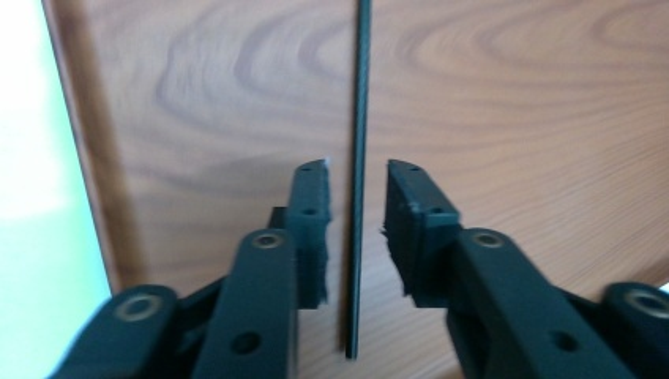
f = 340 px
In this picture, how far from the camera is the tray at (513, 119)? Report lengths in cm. It's 17 cm away.
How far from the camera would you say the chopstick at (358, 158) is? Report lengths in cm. Somewhere near 14 cm.
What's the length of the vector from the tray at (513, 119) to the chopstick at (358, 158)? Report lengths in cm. Somewhere around 9 cm.
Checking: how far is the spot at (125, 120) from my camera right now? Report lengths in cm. It's 11 cm away.
